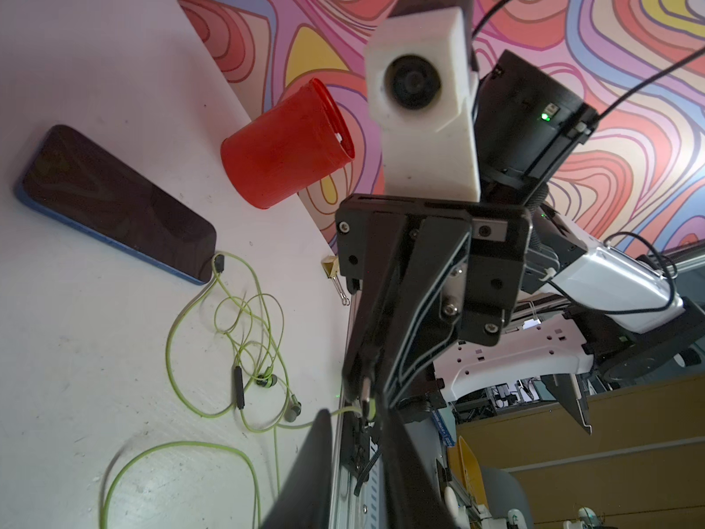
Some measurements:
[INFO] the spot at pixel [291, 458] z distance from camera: 32 cm
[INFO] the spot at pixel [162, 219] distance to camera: 27 cm
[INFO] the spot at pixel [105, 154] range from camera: 24 cm
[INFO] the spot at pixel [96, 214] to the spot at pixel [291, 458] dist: 28 cm
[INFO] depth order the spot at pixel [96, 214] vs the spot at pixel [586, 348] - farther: The spot at pixel [586, 348]
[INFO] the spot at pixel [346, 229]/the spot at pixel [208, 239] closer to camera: The spot at pixel [346, 229]
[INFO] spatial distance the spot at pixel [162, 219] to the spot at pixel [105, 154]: 6 cm
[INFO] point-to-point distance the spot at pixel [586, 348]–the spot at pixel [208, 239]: 47 cm
